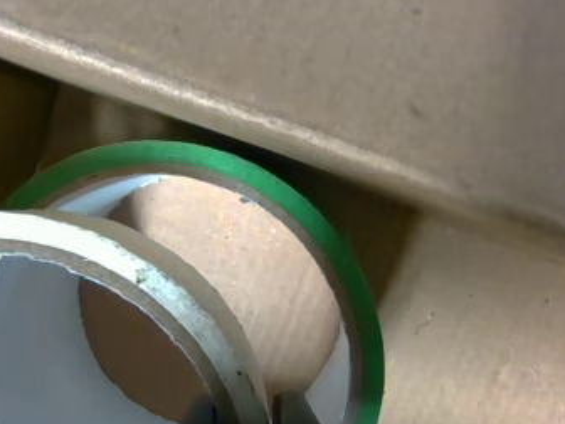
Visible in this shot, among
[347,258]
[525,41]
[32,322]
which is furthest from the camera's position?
[32,322]

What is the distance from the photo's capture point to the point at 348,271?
0.116 metres

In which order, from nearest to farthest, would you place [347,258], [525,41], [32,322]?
1. [525,41]
2. [347,258]
3. [32,322]

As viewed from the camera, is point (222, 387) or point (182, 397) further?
point (182, 397)

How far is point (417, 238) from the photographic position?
14.9 cm

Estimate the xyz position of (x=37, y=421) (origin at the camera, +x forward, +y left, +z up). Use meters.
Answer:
(0.131, 0.061, -0.052)

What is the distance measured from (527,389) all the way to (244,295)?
0.082m

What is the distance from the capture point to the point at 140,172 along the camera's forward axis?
0.117 meters

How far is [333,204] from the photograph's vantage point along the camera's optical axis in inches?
5.87

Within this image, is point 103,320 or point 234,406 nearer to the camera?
point 234,406

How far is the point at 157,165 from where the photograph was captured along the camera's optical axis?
0.380 ft

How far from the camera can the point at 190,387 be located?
156mm

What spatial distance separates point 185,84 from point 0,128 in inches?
3.80

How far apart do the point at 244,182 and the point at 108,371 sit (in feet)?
0.265

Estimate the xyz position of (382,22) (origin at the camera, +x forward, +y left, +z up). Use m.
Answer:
(0.062, -0.011, 0.021)

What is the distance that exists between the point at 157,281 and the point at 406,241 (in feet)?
0.291

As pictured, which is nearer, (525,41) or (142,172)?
(525,41)

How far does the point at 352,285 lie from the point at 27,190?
0.074 m

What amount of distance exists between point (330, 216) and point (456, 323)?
0.045 m

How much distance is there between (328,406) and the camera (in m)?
0.135

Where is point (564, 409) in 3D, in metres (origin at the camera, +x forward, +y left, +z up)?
(0.150, -0.077, -0.054)

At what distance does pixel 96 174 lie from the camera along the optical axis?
117 millimetres

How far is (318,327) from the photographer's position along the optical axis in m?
0.152
